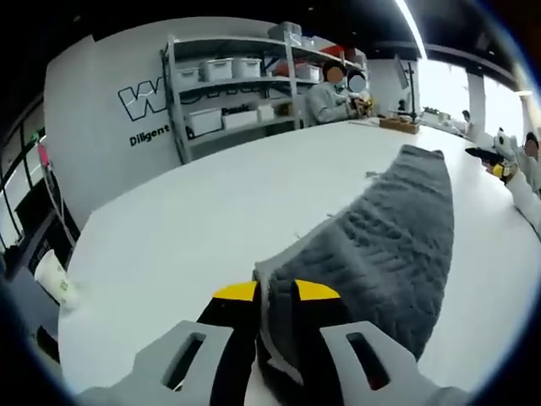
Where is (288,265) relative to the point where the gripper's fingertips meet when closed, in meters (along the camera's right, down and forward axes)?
(0.016, 0.009, 0.041)

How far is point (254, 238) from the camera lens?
0.231m

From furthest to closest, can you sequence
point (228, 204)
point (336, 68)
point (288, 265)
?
point (336, 68), point (228, 204), point (288, 265)

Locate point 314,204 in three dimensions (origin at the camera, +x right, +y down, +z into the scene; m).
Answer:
(0.063, 0.002, 0.281)

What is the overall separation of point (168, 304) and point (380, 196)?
0.323m

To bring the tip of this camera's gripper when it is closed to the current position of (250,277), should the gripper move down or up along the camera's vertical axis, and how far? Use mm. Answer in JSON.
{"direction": "down", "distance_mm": 27}

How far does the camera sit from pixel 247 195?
33.5 centimetres

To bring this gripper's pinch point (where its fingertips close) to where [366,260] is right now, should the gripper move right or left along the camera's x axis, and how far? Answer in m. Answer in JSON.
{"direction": "right", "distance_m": 0.095}

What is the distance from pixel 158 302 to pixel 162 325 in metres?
0.032

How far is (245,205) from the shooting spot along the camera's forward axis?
0.304 meters

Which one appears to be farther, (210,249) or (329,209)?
(329,209)

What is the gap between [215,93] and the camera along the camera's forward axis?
201.1cm

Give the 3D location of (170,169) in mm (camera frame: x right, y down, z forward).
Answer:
(-1335, -430, 2003)

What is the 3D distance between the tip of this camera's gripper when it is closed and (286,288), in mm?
30

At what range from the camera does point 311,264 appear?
0.163 m

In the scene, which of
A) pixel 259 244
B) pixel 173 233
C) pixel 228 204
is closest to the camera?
pixel 259 244

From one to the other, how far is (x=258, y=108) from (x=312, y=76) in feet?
3.578

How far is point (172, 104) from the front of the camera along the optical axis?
66.17 inches

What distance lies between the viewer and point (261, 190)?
34.6 centimetres

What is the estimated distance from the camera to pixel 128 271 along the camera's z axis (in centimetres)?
18.6

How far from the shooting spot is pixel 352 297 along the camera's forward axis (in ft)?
0.415

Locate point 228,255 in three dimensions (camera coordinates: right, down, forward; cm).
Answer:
(-5.6, 6.3, 20.8)

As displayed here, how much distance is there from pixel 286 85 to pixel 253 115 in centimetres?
111.4

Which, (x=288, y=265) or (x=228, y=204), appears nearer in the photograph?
(x=288, y=265)

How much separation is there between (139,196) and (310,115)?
139.3 centimetres

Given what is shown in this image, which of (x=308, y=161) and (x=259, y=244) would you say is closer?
(x=259, y=244)

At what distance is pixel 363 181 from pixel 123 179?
7.838 feet
